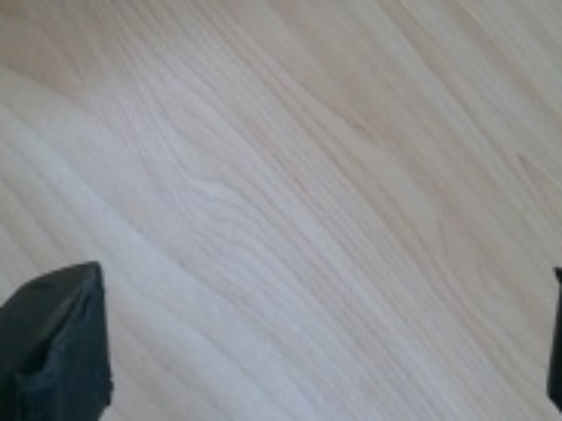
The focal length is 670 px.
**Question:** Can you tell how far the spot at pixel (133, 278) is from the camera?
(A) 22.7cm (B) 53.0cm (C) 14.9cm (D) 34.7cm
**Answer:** (A)

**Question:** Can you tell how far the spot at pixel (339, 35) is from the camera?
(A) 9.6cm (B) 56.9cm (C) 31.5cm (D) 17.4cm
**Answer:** (C)

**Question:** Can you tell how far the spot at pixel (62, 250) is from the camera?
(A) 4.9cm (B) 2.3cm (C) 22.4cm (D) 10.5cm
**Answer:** (C)

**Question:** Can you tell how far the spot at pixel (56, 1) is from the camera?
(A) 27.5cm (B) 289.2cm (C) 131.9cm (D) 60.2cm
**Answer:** (A)

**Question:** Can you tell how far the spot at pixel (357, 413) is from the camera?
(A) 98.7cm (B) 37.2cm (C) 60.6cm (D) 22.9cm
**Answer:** (D)

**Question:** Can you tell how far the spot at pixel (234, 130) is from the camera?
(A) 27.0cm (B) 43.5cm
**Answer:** (A)

